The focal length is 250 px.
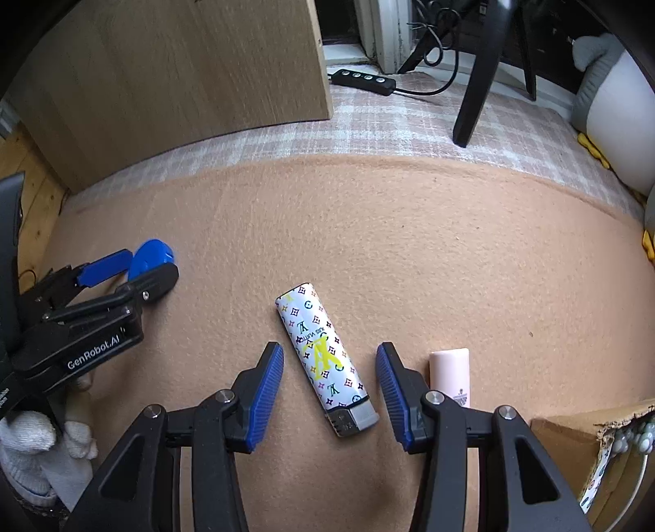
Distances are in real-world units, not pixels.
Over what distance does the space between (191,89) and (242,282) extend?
19.5cm

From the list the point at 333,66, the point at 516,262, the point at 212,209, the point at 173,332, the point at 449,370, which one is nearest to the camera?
the point at 449,370

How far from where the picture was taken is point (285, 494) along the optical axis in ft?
0.35

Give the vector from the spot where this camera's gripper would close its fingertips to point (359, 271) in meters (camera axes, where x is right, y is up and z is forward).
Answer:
(0.016, 0.044, 0.011)

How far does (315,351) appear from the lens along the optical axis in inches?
4.75

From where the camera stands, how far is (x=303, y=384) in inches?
4.99

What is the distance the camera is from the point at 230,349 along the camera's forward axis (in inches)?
5.49

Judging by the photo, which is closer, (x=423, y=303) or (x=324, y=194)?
(x=423, y=303)

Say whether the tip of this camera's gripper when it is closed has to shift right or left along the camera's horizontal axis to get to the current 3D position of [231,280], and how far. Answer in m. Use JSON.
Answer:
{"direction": "left", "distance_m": 0.063}

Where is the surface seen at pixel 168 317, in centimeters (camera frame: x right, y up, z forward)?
(-11.4, -2.4, 15.4)

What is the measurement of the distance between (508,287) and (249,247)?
163 mm

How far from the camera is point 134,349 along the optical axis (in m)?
0.15

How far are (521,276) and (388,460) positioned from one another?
13.1 centimetres

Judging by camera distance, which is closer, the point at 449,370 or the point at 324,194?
the point at 449,370

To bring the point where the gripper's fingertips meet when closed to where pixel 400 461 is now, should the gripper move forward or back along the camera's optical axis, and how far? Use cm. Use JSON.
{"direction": "back", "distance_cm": 2.4}

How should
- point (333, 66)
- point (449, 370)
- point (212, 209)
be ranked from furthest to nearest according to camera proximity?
point (333, 66) > point (212, 209) > point (449, 370)

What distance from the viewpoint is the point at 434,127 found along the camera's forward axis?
6.53 inches

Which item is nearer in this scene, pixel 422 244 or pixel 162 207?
pixel 422 244

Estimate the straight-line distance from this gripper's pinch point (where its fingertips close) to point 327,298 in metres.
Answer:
0.03

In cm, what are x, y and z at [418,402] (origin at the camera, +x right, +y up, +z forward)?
(3.0, -3.9, 7.4)

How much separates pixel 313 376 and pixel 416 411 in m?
0.06

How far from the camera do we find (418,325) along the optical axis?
0.12 metres

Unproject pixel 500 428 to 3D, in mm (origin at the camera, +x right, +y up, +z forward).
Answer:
(53, -45, 55)

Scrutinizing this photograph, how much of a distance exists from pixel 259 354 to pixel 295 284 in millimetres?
45

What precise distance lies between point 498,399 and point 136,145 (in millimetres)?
422

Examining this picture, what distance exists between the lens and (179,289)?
0.522 feet

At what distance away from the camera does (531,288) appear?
117 mm
